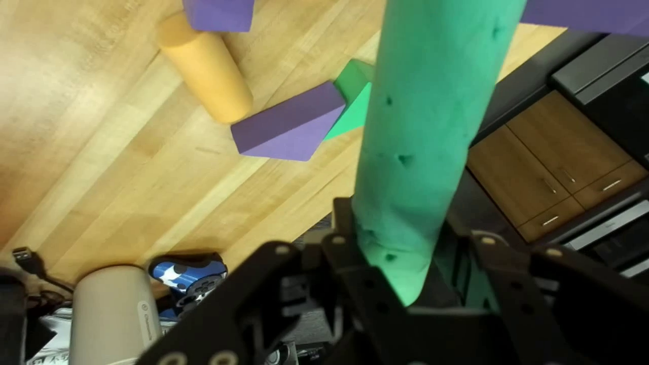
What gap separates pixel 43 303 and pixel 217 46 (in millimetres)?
384

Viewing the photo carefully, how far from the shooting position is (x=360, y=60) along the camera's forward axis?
0.339 m

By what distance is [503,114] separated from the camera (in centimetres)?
226.6

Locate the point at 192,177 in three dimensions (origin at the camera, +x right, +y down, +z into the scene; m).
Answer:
(-0.131, -0.005, 0.369)

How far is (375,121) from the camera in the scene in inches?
4.68

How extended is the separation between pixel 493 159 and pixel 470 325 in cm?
258.7

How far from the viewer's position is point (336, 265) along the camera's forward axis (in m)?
0.107

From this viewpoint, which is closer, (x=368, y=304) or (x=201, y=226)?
(x=368, y=304)

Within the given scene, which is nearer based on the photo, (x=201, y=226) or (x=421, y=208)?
(x=421, y=208)

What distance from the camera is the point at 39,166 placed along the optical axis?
293 mm

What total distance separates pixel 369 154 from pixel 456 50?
0.043 m

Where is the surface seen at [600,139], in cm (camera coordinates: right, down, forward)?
(152.2, -23.7, 206.0)

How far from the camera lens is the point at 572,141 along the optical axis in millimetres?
2147

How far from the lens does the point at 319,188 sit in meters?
0.478

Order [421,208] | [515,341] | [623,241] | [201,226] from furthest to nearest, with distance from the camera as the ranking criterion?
[623,241] > [201,226] > [421,208] > [515,341]

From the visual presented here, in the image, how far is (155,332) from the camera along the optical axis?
42.4 cm

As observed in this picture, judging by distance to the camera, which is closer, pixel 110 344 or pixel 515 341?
pixel 515 341

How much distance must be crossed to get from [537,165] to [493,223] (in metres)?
0.466

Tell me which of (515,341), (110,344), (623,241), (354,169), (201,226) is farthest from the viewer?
(623,241)

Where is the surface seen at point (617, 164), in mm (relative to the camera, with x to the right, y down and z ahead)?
(1581, -98, 2015)

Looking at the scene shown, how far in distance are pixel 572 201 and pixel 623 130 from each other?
45.3cm

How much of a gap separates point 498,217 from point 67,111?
100.99 inches

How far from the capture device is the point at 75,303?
0.408 m
